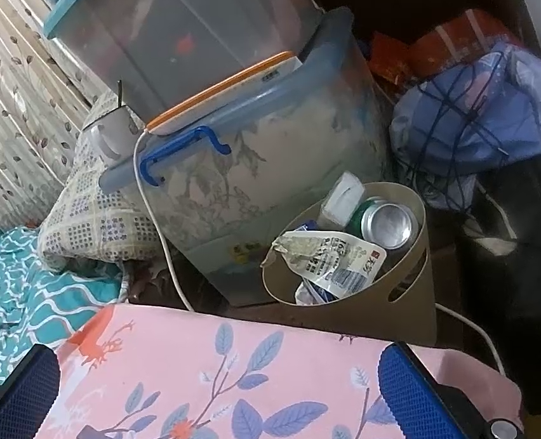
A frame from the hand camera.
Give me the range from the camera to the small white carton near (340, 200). Roughly 44.4 centimetres from the viewpoint.
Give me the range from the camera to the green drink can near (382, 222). Roughly 42.8 centimetres from the viewpoint.
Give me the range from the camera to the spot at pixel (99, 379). Roughly 48.1 centimetres from the viewpoint.
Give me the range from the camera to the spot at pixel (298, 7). Roughly 66.4 centimetres from the viewpoint.
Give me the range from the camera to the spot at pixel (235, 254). Roughly 70.1 centimetres from the viewpoint.
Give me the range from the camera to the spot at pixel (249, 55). Roughly 54.4 centimetres from the viewpoint.
